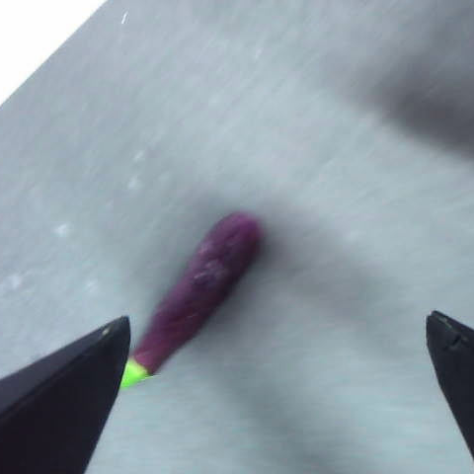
Query: Would a move to the left bring the gripper in line with the eggplant?
Result: yes
Query: Tell me how far into the scene the eggplant sits, measured from the camera. Reply in plain English.
Result: Depth: 34.6 centimeters.
